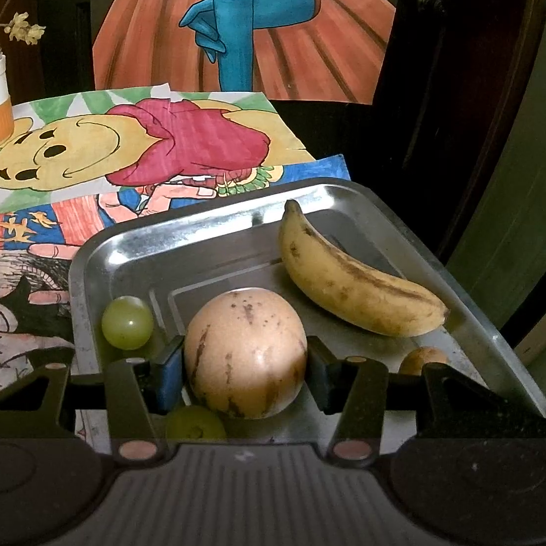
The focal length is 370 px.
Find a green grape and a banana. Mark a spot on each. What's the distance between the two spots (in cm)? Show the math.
Green grape: at (128, 322), depth ≈ 16.5 cm
Banana: at (377, 301), depth ≈ 17.1 cm
Offset in the image plane ≈ 12.0 cm
Depth offset = 17.1 - 16.5 = 0.6 cm
Straight-line distance = sqrt(offset in the image plane^2 + depth offset^2) = sqrt(12.0^2 + 0.6^2) = 12.0 cm
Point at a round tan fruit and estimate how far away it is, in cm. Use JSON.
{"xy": [246, 346], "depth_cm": 12.1}
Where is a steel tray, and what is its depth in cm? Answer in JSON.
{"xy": [177, 259], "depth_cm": 21.8}
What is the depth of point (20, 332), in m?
0.174
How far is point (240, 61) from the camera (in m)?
0.635
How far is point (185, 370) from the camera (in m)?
0.134
